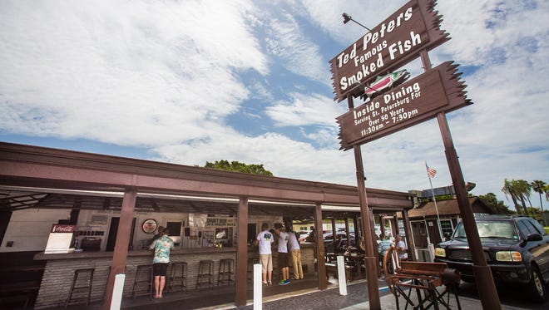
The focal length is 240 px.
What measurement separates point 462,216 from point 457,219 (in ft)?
67.0

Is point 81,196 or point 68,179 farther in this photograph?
point 81,196

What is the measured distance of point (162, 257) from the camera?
7242 mm

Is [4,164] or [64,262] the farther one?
[64,262]

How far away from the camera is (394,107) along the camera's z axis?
450 centimetres

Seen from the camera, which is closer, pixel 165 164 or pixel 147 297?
pixel 165 164

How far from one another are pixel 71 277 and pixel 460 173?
10.1 m

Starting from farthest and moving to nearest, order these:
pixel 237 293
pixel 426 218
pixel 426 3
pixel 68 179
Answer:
pixel 426 218, pixel 237 293, pixel 68 179, pixel 426 3

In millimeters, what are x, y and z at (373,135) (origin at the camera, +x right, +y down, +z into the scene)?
(2004, -406, 4855)

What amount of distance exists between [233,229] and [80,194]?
24.8ft

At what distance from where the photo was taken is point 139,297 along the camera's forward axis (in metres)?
7.59

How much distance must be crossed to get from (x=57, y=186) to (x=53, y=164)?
2.97ft

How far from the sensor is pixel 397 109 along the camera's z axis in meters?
4.45

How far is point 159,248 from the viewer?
287 inches

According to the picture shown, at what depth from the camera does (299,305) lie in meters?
6.26

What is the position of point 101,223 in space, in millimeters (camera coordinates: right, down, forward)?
(-7166, 2866, 9914)

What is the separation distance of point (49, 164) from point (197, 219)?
282 inches

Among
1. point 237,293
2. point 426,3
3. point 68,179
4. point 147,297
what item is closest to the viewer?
point 426,3

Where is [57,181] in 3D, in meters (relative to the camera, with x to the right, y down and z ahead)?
(-4.79, 0.59, 5.28)

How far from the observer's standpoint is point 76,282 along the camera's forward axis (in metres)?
7.14

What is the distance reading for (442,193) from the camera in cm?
1644

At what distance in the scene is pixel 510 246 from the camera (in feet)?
19.1

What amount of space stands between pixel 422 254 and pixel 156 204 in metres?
12.1
